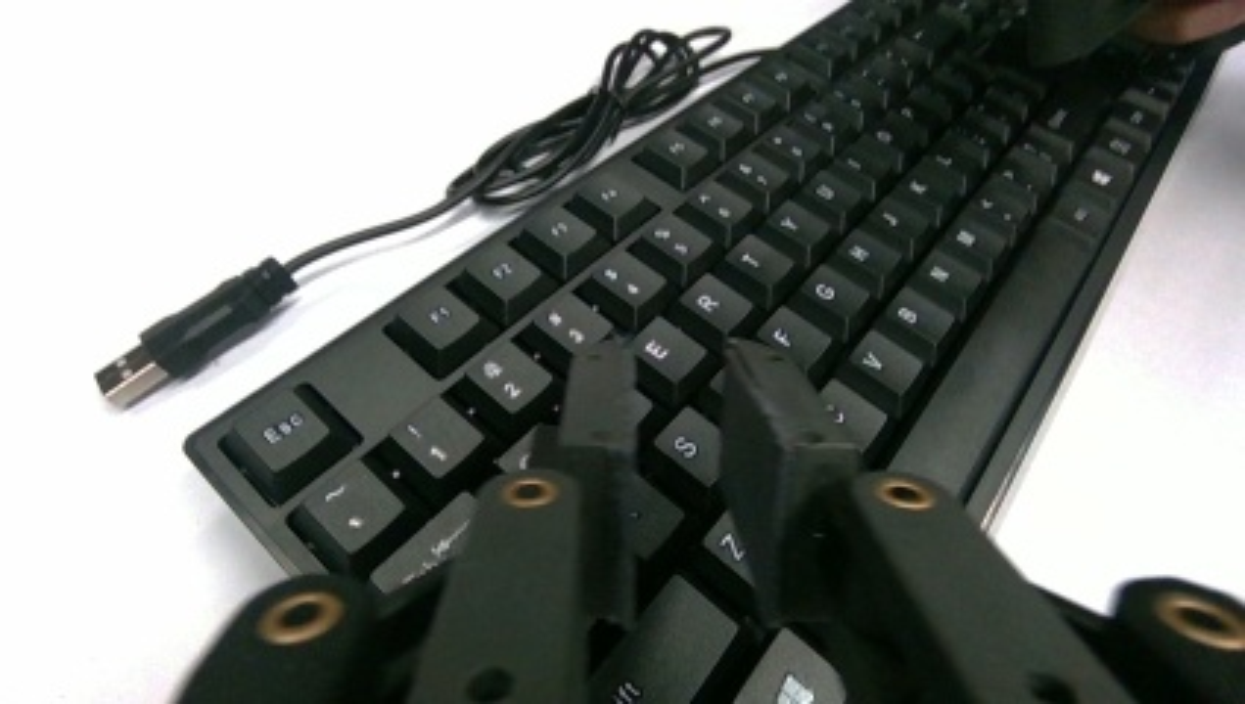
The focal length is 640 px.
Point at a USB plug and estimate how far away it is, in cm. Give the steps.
Pixel: (201, 330)
Opposite edges: (180, 311), (211, 357)
Apparent size = √((211 - 180)² + (357 - 311)²) = 55 px
Actual size ≈ 1.3 cm
Distance from the camera = focal length × actual size / apparent size = 640 × 1.3 / 55 = 15.1 cm
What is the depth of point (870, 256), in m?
0.164
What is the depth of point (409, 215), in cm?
18.7
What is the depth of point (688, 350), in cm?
14.0
